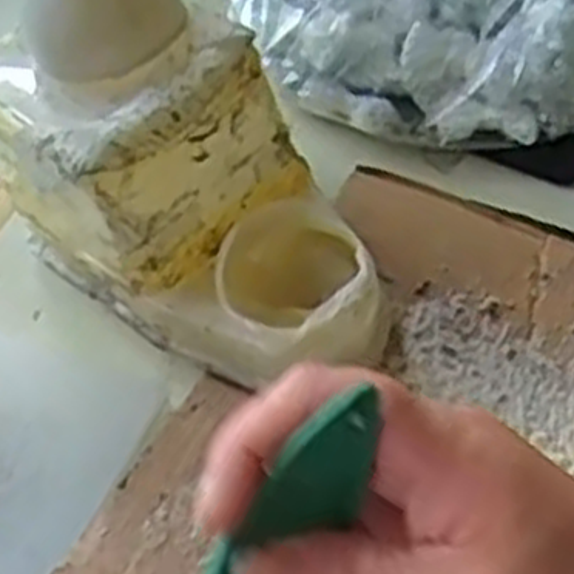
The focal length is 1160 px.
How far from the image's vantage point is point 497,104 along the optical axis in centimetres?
63.1

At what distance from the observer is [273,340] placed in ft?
1.67

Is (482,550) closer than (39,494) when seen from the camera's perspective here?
Yes

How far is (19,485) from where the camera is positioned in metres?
0.53

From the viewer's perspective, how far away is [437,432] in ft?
0.95

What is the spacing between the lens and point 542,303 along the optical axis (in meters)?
0.56

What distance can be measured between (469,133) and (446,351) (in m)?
0.15

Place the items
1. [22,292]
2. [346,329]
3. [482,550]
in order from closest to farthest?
[482,550] < [346,329] < [22,292]

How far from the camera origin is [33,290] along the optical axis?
2.034 ft

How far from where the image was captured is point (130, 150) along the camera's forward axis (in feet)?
1.63

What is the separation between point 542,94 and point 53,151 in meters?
0.27

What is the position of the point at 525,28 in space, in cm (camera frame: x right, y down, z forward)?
(12.7, -13.8, 61.3)

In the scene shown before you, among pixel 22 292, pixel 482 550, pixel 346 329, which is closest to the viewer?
pixel 482 550

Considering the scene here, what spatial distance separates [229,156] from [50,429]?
0.496 ft

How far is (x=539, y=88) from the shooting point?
2.031 ft

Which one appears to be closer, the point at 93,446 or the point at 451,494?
the point at 451,494

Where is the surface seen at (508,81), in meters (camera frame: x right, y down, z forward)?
(0.119, -0.111, 0.617)

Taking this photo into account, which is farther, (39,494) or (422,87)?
(422,87)

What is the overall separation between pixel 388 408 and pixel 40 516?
27.6 cm

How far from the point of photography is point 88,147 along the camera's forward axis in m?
0.49

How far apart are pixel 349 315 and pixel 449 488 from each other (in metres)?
0.23

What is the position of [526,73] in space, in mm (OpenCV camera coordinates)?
(129, -115, 616)

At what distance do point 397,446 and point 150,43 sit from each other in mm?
281
